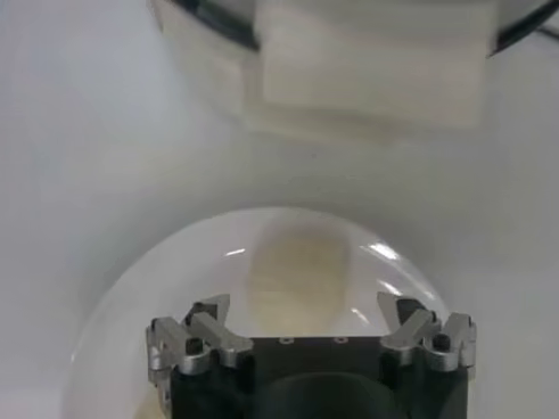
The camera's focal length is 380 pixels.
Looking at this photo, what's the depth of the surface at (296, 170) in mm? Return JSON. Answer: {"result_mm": 329}
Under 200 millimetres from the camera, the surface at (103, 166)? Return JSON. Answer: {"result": false}
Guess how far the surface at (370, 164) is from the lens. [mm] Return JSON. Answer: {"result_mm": 334}
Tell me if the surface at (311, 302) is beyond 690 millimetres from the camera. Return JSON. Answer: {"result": false}
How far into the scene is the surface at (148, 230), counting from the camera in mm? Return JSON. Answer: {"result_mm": 314}
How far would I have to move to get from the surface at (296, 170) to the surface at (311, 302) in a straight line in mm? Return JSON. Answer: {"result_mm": 114}
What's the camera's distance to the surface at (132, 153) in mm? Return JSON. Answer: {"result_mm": 320}
